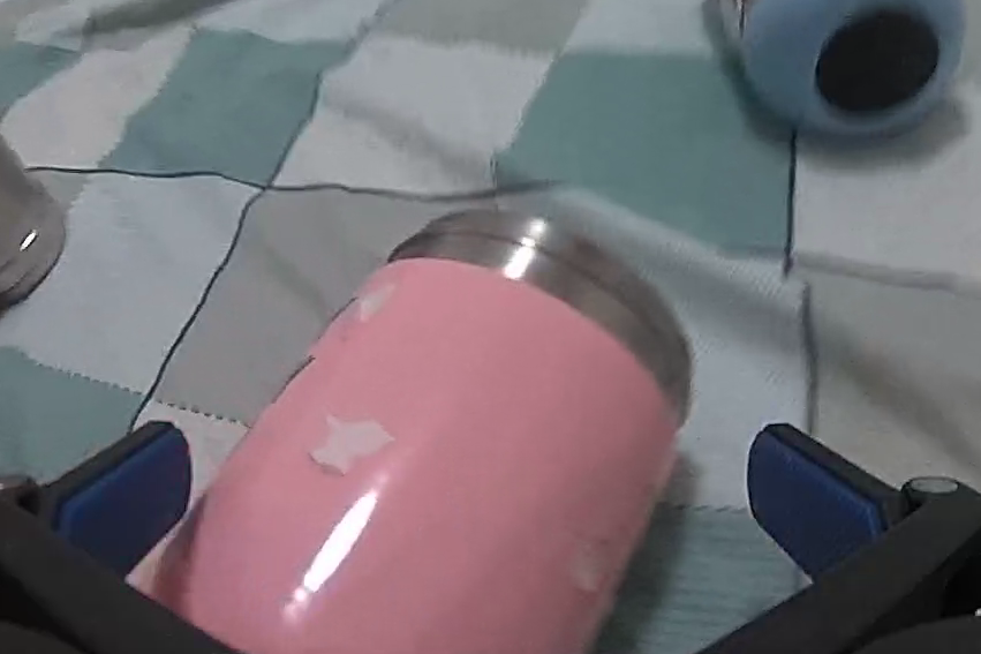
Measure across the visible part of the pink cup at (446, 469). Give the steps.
True size ≈ 6.5 cm
Edge pixels: (301, 367), (617, 589)
Size in pixels = √((617 − 301)² + (589 − 367)²) = 386 px
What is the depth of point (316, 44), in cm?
40.1
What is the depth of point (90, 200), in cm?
35.3
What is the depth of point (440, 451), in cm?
12.3
